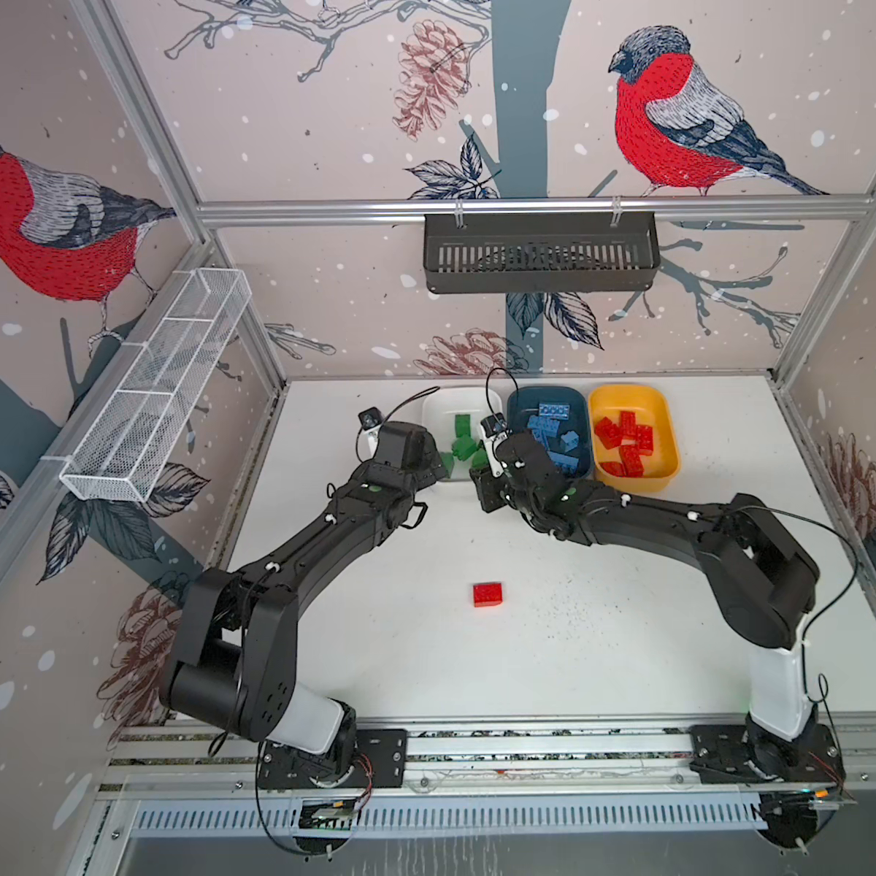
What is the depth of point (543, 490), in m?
0.721
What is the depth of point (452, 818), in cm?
70.8
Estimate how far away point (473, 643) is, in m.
0.859
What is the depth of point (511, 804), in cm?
71.5
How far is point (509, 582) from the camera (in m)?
0.919
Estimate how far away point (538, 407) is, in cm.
113.9
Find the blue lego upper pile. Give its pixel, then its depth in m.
(562, 412), 1.152 m
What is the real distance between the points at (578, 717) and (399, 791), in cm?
27.2
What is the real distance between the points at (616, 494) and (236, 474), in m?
0.849
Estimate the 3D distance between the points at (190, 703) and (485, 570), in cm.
54.8
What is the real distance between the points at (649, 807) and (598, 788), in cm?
6.9
